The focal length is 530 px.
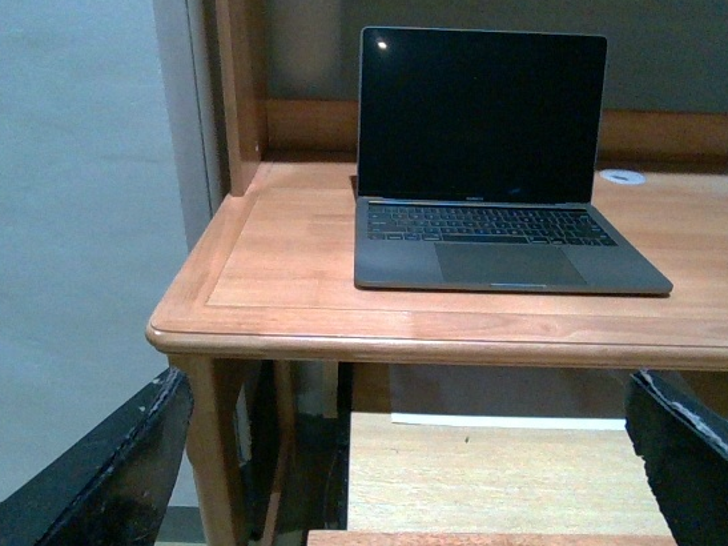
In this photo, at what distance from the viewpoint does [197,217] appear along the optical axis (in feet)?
2.33

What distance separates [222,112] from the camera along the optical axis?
2.156 feet

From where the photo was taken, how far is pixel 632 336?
0.41m

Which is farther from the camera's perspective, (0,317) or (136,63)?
(0,317)

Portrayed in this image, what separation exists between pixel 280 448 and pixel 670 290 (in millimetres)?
784

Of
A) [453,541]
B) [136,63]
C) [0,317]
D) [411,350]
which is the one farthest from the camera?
[0,317]

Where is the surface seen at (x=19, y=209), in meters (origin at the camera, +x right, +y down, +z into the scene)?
(-0.442, -0.081, 0.675)

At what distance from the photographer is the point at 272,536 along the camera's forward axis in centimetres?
92.9

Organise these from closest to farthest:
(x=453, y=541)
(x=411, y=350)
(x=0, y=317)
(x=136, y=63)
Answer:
1. (x=453, y=541)
2. (x=411, y=350)
3. (x=136, y=63)
4. (x=0, y=317)

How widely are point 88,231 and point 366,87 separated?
0.41 meters

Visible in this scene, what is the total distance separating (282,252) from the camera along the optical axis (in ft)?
1.72

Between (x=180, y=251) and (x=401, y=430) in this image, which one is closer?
(x=401, y=430)

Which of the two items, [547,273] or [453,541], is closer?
[453,541]

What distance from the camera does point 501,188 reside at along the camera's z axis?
2.150 ft

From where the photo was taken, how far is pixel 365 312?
0.43m

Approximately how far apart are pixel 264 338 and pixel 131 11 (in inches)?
16.31

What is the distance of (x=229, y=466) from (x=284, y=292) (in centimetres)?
19.7

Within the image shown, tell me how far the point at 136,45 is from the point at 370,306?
0.41 metres

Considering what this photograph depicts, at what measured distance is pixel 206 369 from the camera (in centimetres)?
44.8

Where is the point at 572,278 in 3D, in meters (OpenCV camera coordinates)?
(0.188, 0.005, 0.477)

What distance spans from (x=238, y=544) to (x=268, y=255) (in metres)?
0.32

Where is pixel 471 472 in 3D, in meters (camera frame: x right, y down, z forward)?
(0.079, 0.145, 0.385)

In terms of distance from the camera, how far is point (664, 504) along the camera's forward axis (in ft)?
0.29
